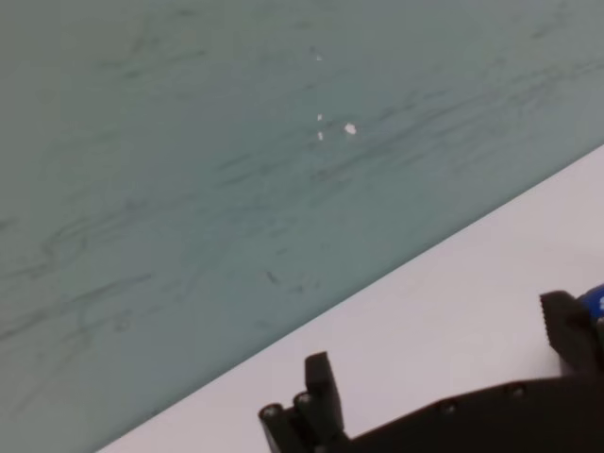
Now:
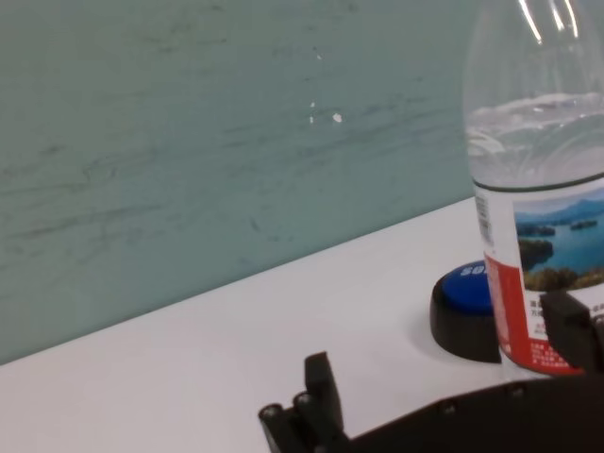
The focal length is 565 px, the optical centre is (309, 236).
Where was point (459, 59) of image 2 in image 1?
[476, 40]
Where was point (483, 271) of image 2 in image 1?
out of view
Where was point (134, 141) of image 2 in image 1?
[105, 197]
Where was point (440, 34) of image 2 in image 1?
[451, 13]
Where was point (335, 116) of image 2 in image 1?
[347, 127]
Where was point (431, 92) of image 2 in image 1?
[452, 82]
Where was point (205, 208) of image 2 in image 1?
[208, 266]
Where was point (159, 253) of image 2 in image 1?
[159, 334]
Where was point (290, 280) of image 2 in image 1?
[330, 340]
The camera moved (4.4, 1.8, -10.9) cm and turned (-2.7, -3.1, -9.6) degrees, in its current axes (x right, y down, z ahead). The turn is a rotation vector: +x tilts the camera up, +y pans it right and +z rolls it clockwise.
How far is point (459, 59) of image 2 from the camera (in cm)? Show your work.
In image 1: (476, 40)
Lens distortion: small
Without the rotation = (476, 40) rotated by (2.7, 3.1, 9.6) degrees = (547, 40)
Disparity in x = 547 − 459 = 88 px
Pixels from centre = 547 − 309 = 238 px
Depth = (focal length × move right − pixels from centre × move ahead) ÷ disparity = (565 × 4.4 − 238 × (-10.9)) ÷ 88 = (2486 − (-2594.2)) ÷ 88 = 5080.2 ÷ 88 = 57.7 cm
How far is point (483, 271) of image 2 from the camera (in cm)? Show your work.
In image 1: out of view, so can't triangulate
Estimated depth ≈ 35.8 cm
